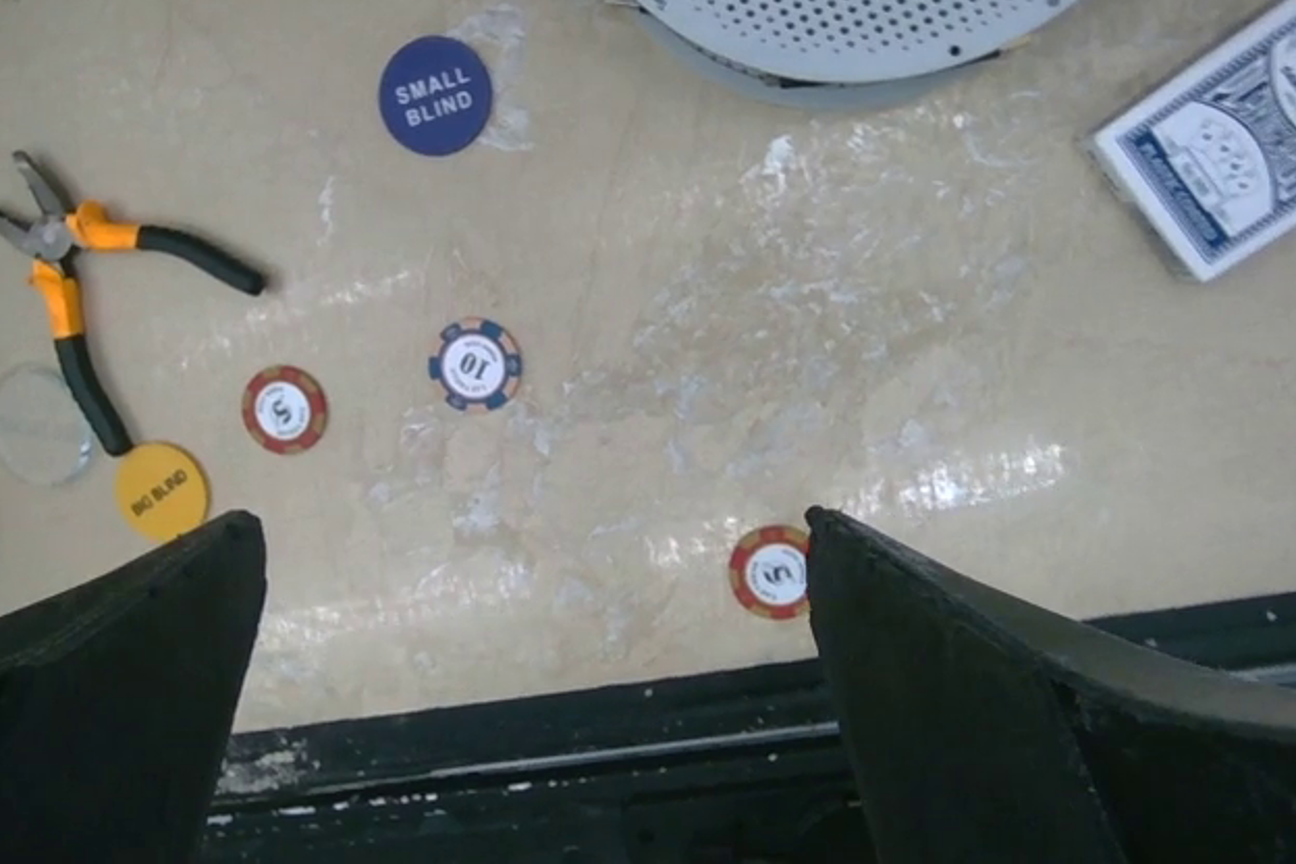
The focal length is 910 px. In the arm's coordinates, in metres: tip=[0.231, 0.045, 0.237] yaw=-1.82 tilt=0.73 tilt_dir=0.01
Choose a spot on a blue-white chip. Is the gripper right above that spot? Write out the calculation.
Blue-white chip: pixel (474, 366)
Where the gripper would land: (663, 380)
Offset right in the picture ≈ -0.080 m
Offset up in the picture ≈ 0.005 m
Picture right, in the arm's axes = (cos(yaw), sin(yaw)) = (cos(-1.82), sin(-1.82)) = (-0.247, -0.969)
Picture up, in the arm's axes = (-sin(yaw), cos(yaw)) = (0.969, -0.247)
Move = offset right × picture right + offset up × picture up = -0.080 × (-0.247, -0.969) + 0.005 × (0.969, -0.247) = (0.025, 0.076) m
Goal = tip + move = (0.231, 0.045) + (0.025, 0.076) = (0.256, 0.121) m
Length of the move = √(0.025² + 0.076²) = 0.080 m
Lined up (within 0.02 m)? 0.080 ≥ 0.02, so no
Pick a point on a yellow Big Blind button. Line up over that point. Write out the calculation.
Yellow Big Blind button: pixel (163, 489)
Where the gripper would land: (663, 380)
Offset right in the picture ≈ -0.231 m
Offset up in the picture ≈ -0.056 m
Picture right, in the arm's axes = (cos(yaw), sin(yaw)) = (cos(-1.82), sin(-1.82)) = (-0.247, -0.969)
Picture up, in the arm's axes = (-sin(yaw), cos(yaw)) = (0.969, -0.247)
Move = offset right × picture right + offset up × picture up = -0.231 × (-0.247, -0.969) + (-0.056) × (0.969, -0.247) = (0.003, 0.238) m
Goal = tip + move = (0.231, 0.045) + (0.003, 0.238) = (0.234, 0.283) m
Length of the move = √(0.003² + 0.238²) = 0.238 m
Lined up already (within 0.02 m)? 0.238 ≥ 0.02, so no
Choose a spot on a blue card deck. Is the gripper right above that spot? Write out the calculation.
Blue card deck: pixel (1257, 117)
Where the gripper would land: (663, 380)
Offset right in the picture ≈ 0.201 m
Offset up in the picture ≈ 0.098 m
Picture right, in the arm's axes = (cos(yaw), sin(yaw)) = (cos(-1.82), sin(-1.82)) = (-0.247, -0.969)
Picture up, in the arm's axes = (-sin(yaw), cos(yaw)) = (0.969, -0.247)
Move = offset right × picture right + offset up × picture up = 0.201 × (-0.247, -0.969) + 0.098 × (0.969, -0.247) = (0.045, -0.219) m
Goal = tip + move = (0.231, 0.045) + (0.045, -0.219) = (0.276, -0.174) m
Length of the move = √(0.045² + (-0.219)²) = 0.224 m
Lined up (within 0.02 m)? 0.224 ≥ 0.02, so no
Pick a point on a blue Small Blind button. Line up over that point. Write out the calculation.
Blue Small Blind button: pixel (435, 94)
Where the gripper would land: (663, 380)
Offset right in the picture ≈ -0.093 m
Offset up in the picture ≈ 0.117 m
Picture right, in the arm's axes = (cos(yaw), sin(yaw)) = (cos(-1.82), sin(-1.82)) = (-0.247, -0.969)
Picture up, in the arm's axes = (-sin(yaw), cos(yaw)) = (0.969, -0.247)
Move = offset right × picture right + offset up × picture up = -0.093 × (-0.247, -0.969) + 0.117 × (0.969, -0.247) = (0.136, 0.061) m
Goal = tip + move = (0.231, 0.045) + (0.136, 0.061) = (0.367, 0.106) m
Length of the move = √(0.136² + 0.061²) = 0.149 m
Lined up already (within 0.02 m)? 0.149 ≥ 0.02, so no
